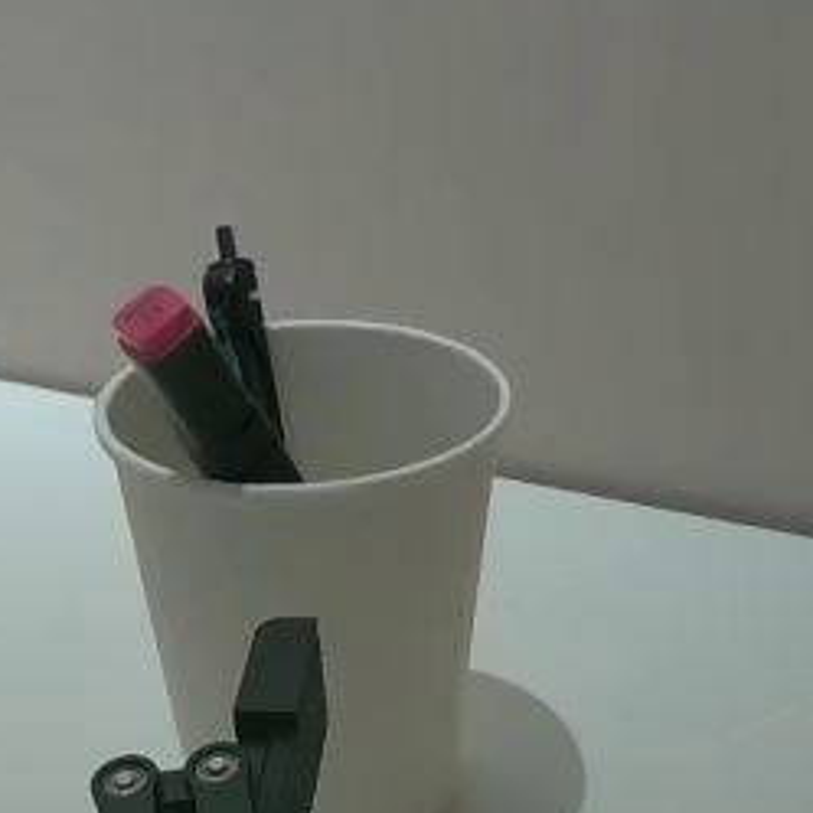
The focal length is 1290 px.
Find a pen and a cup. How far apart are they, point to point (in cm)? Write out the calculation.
Pen: at (217, 416), depth: about 24.0 cm
Cup: at (367, 546), depth: about 25.1 cm
Offset in the image plane: about 3.7 cm
Depth offset = 25.1 - 24.0 = 1.1 cm
Total distance = sqrt(offset in the image plane^2 + depth offset^2) = sqrt(3.7^2 + 1.1^2) = 3.9 cm
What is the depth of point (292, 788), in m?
0.16
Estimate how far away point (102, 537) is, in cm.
44.2
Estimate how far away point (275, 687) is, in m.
0.16
